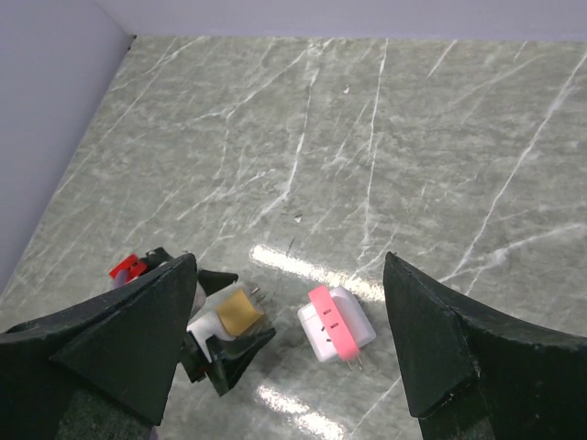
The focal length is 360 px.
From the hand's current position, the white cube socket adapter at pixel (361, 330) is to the right.
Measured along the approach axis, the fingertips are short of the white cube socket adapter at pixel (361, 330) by 6.4 cm.
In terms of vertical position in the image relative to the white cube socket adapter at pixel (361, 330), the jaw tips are further up.
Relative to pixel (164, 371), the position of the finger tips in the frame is higher.
